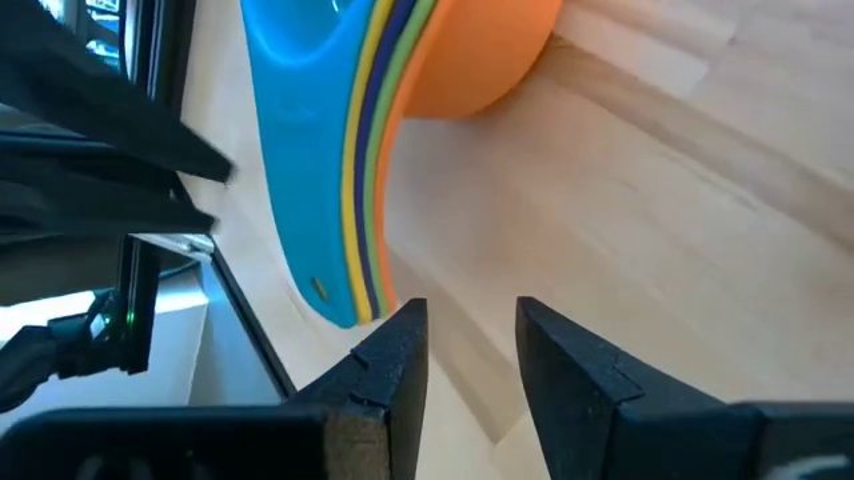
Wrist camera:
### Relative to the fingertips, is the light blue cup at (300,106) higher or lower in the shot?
higher

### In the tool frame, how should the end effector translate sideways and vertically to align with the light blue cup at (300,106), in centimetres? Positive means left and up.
4.3, 5.0

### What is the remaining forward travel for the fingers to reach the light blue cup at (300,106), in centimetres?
1.3

